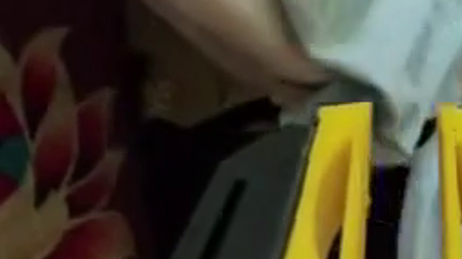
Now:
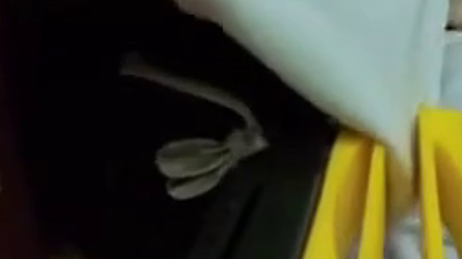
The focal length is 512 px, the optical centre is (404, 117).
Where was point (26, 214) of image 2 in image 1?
out of view
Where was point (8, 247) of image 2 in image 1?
out of view
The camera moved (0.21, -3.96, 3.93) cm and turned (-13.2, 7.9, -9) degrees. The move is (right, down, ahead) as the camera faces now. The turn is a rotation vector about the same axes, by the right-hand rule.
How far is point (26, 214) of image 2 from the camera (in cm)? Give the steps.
Match in image 1: out of view, so can't triangulate
Estimated depth ~ 20.2 cm
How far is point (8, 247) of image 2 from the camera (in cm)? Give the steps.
Match in image 1: out of view, so can't triangulate
Estimated depth ~ 18.7 cm
